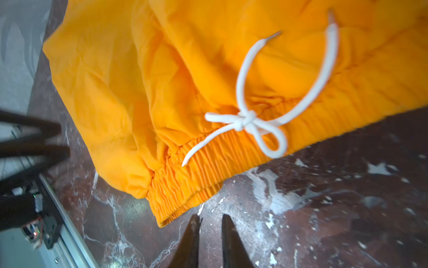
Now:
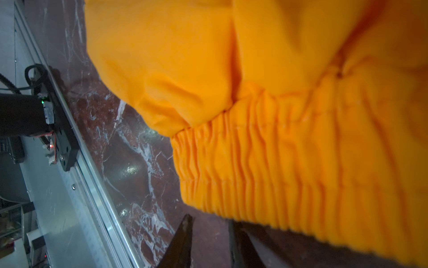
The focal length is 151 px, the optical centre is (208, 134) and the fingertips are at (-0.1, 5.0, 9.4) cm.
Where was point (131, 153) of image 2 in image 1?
[102, 206]
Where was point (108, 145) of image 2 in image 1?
[87, 208]
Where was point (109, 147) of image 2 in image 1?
[88, 210]
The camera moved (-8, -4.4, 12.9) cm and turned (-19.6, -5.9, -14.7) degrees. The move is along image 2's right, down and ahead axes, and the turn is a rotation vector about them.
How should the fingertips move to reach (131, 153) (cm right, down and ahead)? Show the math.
Match in image 1: (102, 206)
Lens distortion: small, but non-square pixels can throw off triangulation
Depth ≈ 15.9 cm
Right of the camera ≈ -8.2 cm
Down from the camera ≈ 1.8 cm
Offset = (right, down, depth) - fingertips = (-8.2, 1.8, 15.9) - (-0.1, 5.0, 9.4) = (-8.1, -3.2, 6.5) cm
Between the fingers? no
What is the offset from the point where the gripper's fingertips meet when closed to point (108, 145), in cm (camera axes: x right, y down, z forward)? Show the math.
Match in image 1: (87, 208)
Lens distortion: small, but non-square pixels can throw off triangulation
Depth ≈ 18.4 cm
Right of the camera = (x - centre x) × depth / focal length = (108 - 208) × 18.4 / 151 = -12.2 cm
Down from the camera = (y - centre y) × depth / focal length = (145 - 134) × 18.4 / 151 = 1.3 cm
Offset = (right, down, depth) - fingertips = (-12.2, 1.3, 18.4) - (-0.1, 5.0, 9.4) = (-12.1, -3.7, 9.0) cm
Between the fingers? no
